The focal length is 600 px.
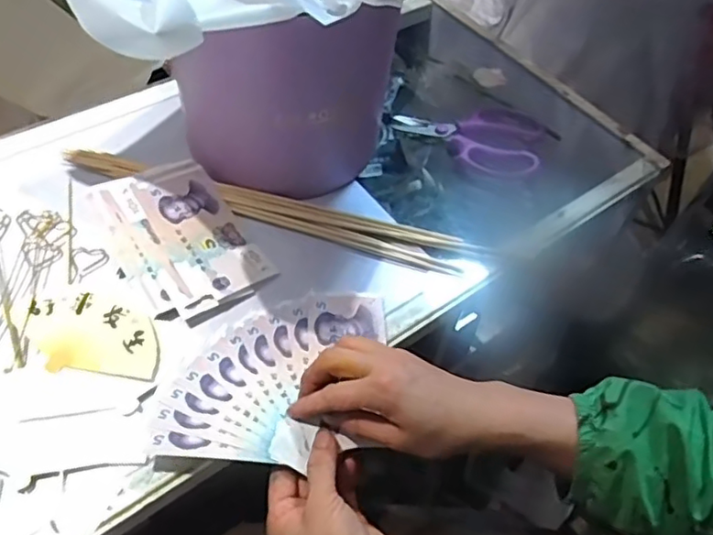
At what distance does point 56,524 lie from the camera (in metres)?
0.388

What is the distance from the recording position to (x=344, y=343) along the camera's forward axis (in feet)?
1.392

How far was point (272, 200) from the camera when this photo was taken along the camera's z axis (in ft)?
1.804

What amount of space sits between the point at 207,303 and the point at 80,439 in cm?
13.4

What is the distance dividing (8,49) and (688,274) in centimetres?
98.1

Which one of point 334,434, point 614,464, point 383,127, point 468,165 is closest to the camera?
point 614,464

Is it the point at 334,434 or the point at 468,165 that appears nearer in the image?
the point at 334,434

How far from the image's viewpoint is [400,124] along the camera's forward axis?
25.44 inches

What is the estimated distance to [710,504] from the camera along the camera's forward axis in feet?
1.225

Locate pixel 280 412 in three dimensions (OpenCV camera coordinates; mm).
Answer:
(-55, 105, 435)

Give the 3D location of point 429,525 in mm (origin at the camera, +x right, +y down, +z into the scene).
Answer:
(58, 205, 476)

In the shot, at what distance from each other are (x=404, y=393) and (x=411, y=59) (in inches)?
20.37

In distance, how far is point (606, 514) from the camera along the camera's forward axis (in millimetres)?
407

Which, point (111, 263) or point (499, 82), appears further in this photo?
point (499, 82)

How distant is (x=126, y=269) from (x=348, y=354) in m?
0.212

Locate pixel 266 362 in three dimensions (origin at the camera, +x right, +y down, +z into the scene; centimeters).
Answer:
(-7.0, 7.3, 46.3)

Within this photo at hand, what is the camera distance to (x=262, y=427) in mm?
420

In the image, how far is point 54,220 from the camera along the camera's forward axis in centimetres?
53.0

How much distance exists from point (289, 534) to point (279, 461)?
48 mm

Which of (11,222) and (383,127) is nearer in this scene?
(11,222)

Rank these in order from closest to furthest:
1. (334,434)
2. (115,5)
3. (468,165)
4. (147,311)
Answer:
(115,5) → (334,434) → (147,311) → (468,165)

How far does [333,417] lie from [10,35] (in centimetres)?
70.7

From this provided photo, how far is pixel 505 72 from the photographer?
2.302ft
